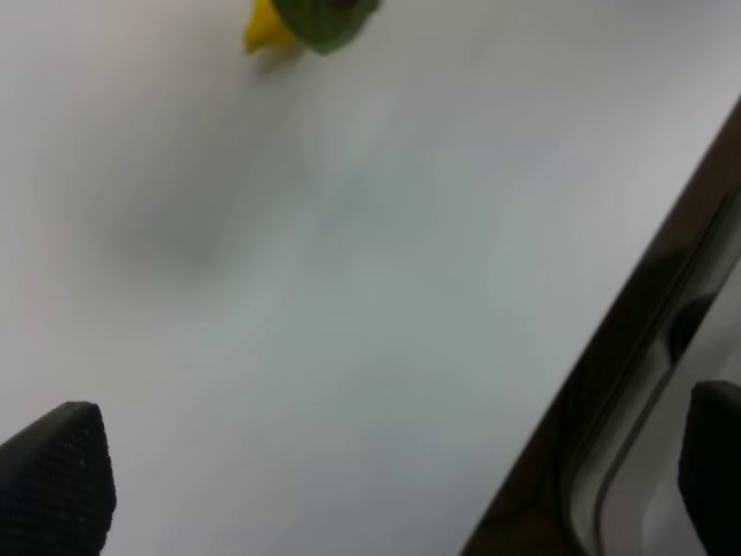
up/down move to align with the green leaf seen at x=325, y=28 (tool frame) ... up 54 mm
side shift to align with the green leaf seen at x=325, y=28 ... left 19 mm
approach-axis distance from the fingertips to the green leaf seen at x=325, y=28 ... 168 mm
